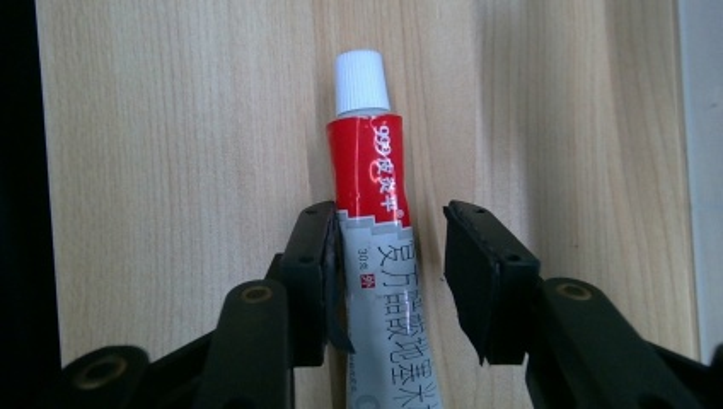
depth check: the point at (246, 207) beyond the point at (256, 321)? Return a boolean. true
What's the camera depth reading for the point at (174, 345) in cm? 11.1
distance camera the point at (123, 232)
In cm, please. 11.1
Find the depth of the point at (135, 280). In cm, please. 11.1
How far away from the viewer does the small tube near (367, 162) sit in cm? 9.7
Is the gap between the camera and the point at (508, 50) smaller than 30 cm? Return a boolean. true
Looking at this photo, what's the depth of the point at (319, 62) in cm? 11.3
